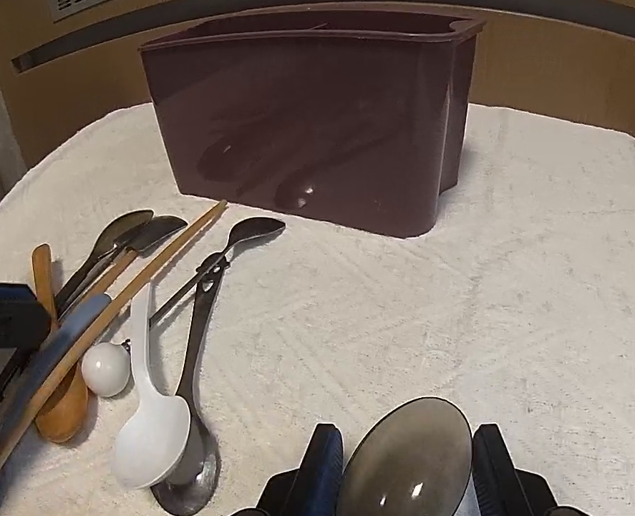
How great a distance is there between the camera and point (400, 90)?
17.2cm

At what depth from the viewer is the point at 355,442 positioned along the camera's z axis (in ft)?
0.45

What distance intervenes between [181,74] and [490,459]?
234mm

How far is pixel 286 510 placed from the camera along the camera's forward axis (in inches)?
3.05

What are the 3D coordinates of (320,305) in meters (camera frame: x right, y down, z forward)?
(0.001, 0.021, 0.191)

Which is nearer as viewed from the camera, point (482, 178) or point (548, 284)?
point (548, 284)

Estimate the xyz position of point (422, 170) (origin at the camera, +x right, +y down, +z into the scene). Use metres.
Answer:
(0.047, -0.041, 0.198)

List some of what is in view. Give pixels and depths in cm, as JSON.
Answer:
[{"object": "cloth", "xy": [553, 302], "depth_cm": 17.5}, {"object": "white ball", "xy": [105, 370], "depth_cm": 16.1}, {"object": "smoky grey spoon", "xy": [410, 481], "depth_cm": 10.0}, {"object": "dark purple caddy", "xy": [303, 123], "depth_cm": 20.6}]

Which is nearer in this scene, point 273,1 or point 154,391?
point 154,391

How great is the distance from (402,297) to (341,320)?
0.03 metres

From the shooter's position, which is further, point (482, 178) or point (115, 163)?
point (115, 163)

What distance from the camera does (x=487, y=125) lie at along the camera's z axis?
33.2 cm

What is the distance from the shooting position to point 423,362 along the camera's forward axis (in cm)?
16.0

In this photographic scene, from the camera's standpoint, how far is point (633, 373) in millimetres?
138

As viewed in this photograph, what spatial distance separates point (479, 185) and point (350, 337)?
142mm

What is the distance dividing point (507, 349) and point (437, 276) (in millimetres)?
50

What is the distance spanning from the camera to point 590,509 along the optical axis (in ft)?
0.34

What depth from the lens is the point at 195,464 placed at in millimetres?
134
